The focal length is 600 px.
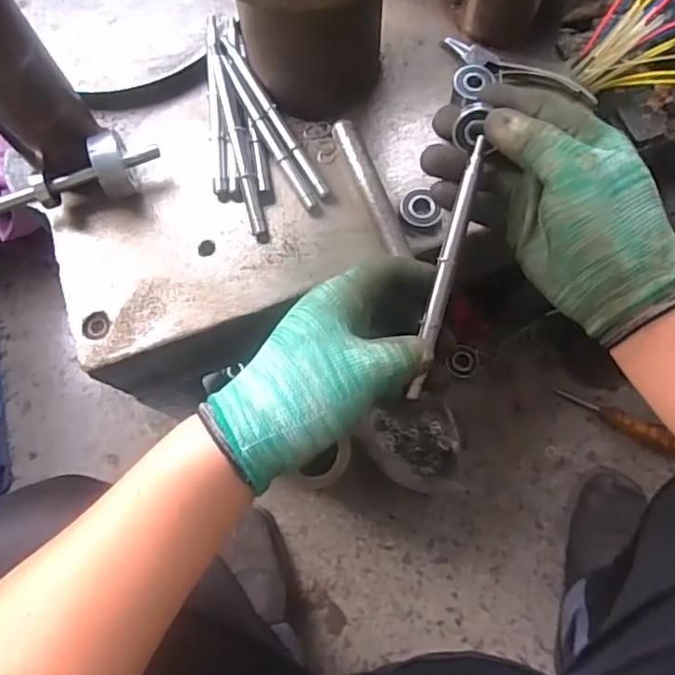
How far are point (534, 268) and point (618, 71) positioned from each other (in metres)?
0.346

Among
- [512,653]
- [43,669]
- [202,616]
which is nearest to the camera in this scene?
[43,669]

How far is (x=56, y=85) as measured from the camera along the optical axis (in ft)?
1.341

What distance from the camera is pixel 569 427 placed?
863mm

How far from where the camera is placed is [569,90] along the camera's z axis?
49.0 centimetres

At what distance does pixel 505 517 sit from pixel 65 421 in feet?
2.021

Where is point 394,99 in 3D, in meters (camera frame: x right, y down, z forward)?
(0.050, -0.209, 0.502)

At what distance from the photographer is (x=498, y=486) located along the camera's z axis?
0.846 meters

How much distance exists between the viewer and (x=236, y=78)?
1.545ft

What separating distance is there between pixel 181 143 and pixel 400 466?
0.487 m

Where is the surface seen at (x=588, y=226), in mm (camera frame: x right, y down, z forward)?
(131, -59, 311)

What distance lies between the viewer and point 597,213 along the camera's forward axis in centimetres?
30.7

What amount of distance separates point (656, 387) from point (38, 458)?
81.2 cm

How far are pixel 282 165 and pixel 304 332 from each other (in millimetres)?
196

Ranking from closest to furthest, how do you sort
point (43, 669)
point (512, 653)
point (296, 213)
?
1. point (43, 669)
2. point (296, 213)
3. point (512, 653)

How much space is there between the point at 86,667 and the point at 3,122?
34.0 cm

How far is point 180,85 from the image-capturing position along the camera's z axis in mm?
499

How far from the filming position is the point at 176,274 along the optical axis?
468mm

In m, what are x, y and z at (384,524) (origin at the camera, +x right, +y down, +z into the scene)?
(0.062, 0.243, 0.841)

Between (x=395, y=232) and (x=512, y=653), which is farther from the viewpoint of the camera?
(x=512, y=653)

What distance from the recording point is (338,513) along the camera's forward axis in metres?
0.842
